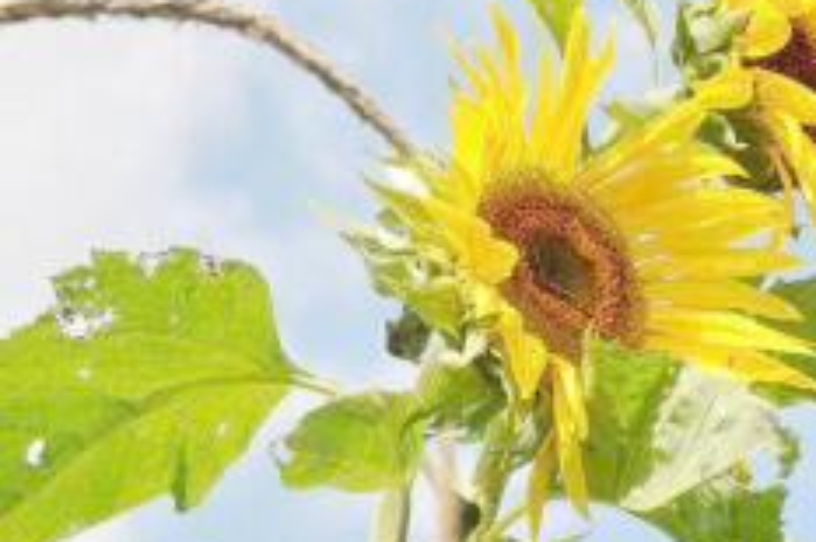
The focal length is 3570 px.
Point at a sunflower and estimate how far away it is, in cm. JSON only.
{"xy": [593, 239], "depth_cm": 112.8}
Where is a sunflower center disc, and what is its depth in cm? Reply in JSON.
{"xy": [565, 264], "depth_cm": 111.6}
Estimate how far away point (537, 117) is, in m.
1.131
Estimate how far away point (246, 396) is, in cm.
110.6
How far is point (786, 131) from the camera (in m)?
1.179
